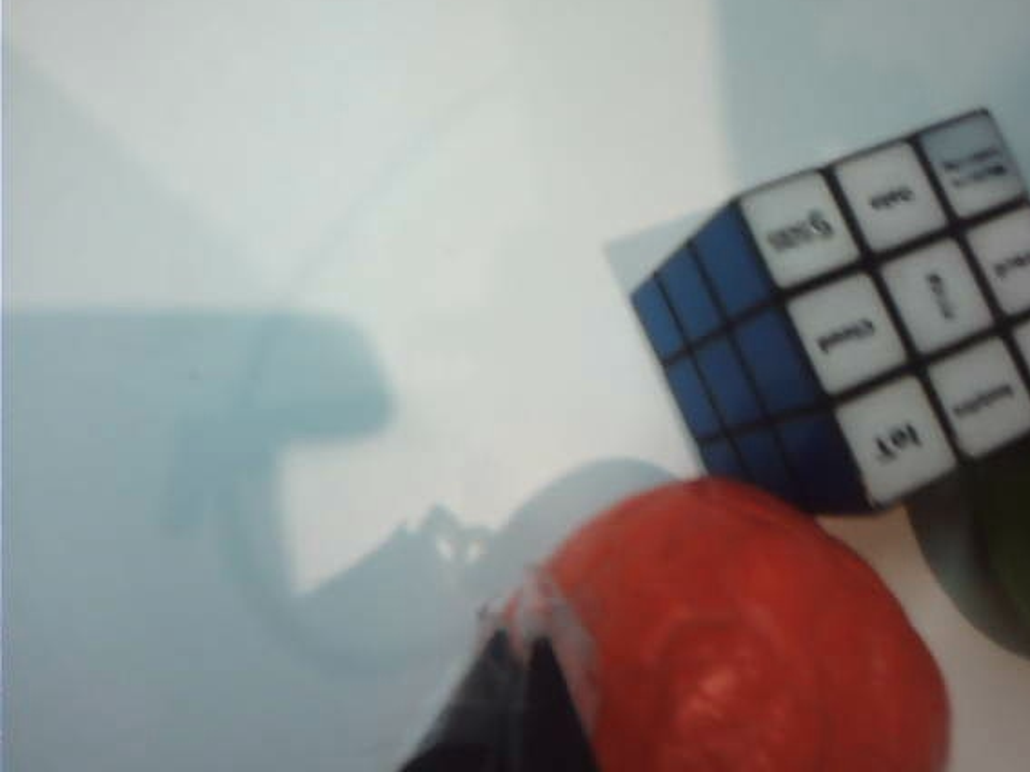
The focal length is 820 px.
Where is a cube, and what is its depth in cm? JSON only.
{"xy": [869, 322], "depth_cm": 13.5}
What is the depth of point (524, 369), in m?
0.18
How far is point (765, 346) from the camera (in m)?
0.14
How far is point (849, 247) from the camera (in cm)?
13.6
